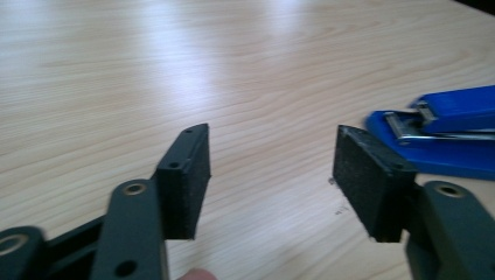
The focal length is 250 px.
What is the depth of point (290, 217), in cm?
13.4
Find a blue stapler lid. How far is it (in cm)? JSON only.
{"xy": [454, 111], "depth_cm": 15.3}
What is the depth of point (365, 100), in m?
0.215
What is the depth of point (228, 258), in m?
0.116
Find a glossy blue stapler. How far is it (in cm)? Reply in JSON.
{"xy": [440, 135], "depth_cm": 16.3}
